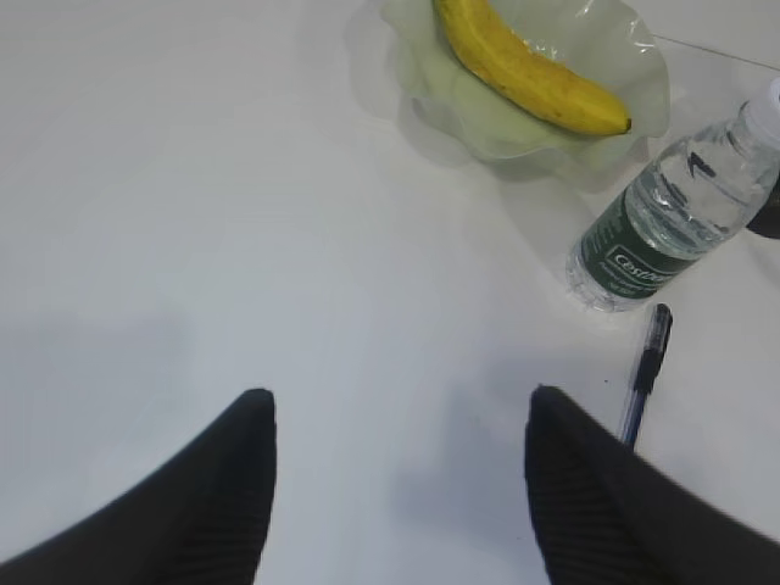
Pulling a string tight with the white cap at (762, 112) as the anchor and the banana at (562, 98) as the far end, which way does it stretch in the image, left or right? left
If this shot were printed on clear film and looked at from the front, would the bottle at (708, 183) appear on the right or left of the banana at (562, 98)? right
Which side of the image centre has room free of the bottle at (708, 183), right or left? left
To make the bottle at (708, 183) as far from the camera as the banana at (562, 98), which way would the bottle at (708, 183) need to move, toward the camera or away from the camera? away from the camera
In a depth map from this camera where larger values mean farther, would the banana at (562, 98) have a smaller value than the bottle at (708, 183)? no
